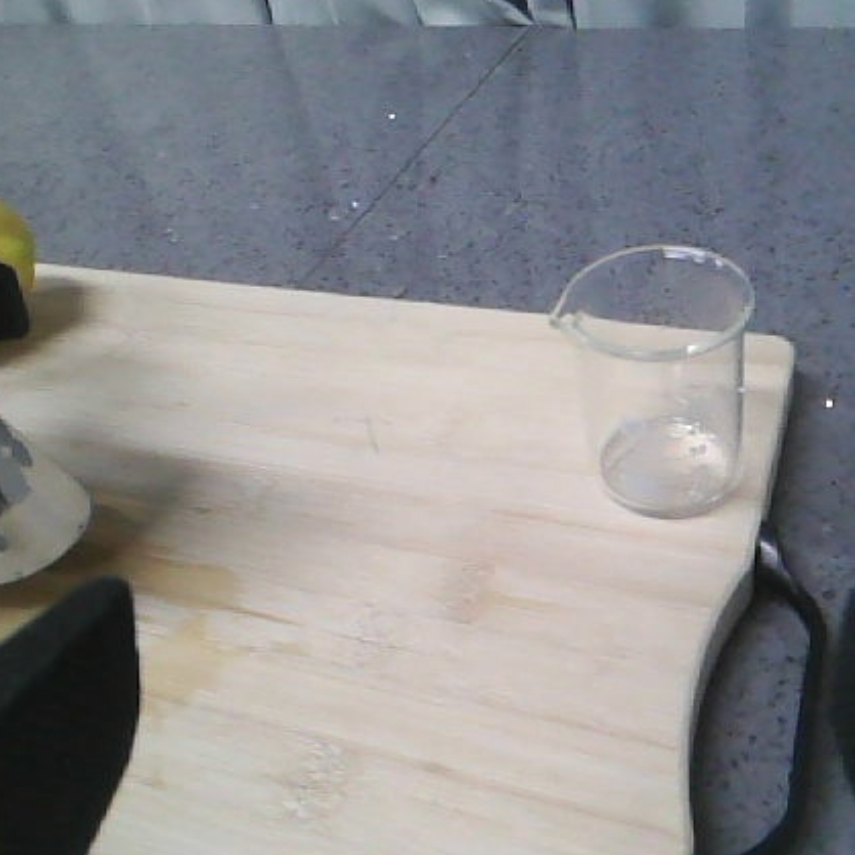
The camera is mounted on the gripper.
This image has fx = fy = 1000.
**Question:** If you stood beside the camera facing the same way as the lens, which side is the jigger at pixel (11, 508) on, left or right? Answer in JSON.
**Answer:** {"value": "left"}

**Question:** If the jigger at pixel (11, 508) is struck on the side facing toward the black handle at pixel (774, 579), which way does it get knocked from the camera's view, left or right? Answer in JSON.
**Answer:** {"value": "left"}

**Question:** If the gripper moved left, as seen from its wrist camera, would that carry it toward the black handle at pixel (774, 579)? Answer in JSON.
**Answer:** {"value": "no"}

